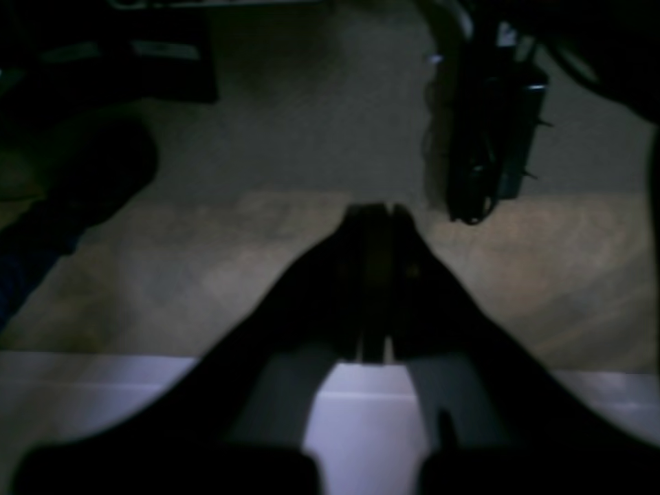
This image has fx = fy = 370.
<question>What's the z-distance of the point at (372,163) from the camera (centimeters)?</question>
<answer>approx. 57.9 centimeters</answer>
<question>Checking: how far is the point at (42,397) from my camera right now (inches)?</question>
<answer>approx. 40.0 inches</answer>
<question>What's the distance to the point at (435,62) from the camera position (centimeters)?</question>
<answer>approx. 46.3 centimeters</answer>
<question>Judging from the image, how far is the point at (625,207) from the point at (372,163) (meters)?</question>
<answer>approx. 0.442 meters</answer>
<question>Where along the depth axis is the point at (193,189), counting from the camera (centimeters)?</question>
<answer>approx. 65.4 centimeters</answer>
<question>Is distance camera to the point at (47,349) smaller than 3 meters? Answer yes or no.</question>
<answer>yes</answer>
